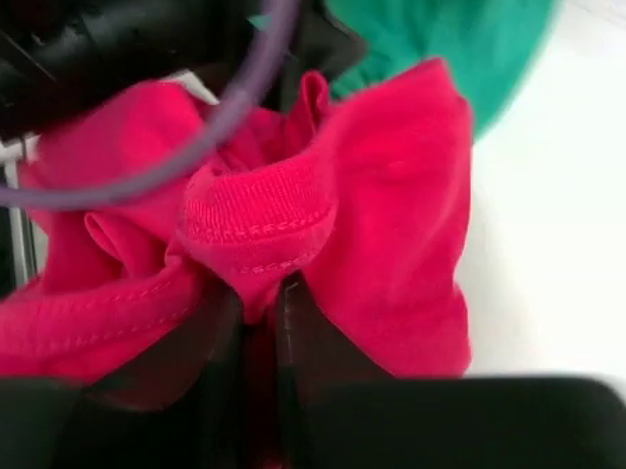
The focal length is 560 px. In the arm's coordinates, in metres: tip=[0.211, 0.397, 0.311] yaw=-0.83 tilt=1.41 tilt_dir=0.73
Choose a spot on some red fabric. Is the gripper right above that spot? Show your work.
Red fabric: pixel (364, 242)
Going straight down, the gripper lands at: (266, 275)
Gap right in the picture: about 0.027 m
Gap up in the picture: about 0.008 m
Picture right, in the arm's axes = (cos(yaw), sin(yaw)) = (cos(-0.83), sin(-0.83)) = (0.675, -0.738)
Picture up, in the arm's axes = (-sin(yaw), cos(yaw)) = (0.738, 0.675)
Move = gap right * picture right + gap up * picture up = 0.027 * (0.675, -0.738) + 0.008 * (0.738, 0.675) = (0.024, -0.015) m
Target = tip + move = (0.211, 0.397) + (0.024, -0.015) = (0.235, 0.382) m
Distance to move = sqrt(0.024^2 + (-0.015)^2) = 0.028 m
Lined up (within 0.02 m)? 0.028 >= 0.02, so no
